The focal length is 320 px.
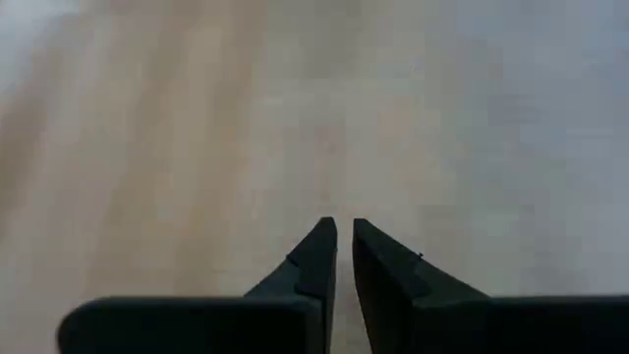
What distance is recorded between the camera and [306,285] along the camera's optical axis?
0.06 m

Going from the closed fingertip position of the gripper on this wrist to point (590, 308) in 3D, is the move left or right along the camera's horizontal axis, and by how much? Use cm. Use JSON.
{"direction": "right", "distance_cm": 2.0}

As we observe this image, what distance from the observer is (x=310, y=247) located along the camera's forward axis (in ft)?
0.26

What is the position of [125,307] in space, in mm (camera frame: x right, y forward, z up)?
(-21, 34, -14)

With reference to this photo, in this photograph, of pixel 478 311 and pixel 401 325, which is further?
pixel 401 325

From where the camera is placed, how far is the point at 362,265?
0.09m

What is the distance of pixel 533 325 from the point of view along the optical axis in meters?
0.04

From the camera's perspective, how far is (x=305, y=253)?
7.7cm

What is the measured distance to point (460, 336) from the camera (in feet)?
0.13

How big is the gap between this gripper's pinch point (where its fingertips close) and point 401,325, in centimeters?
5.1

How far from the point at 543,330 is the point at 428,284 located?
2.8cm

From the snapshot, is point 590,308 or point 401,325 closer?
point 590,308

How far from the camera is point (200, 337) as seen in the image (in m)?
0.04

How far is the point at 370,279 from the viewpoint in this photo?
3.09 inches

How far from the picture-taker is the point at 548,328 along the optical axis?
3.5 centimetres

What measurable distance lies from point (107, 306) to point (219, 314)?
12 mm

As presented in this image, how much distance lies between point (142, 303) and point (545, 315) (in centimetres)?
4.4

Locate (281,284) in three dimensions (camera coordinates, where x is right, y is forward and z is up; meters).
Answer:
(-0.007, 0.063, -0.021)

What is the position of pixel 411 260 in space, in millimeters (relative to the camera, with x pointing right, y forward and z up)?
(22, 74, -19)

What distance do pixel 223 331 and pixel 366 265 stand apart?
0.170 feet

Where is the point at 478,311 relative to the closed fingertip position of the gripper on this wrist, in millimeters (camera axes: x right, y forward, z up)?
(9, -73, 4)
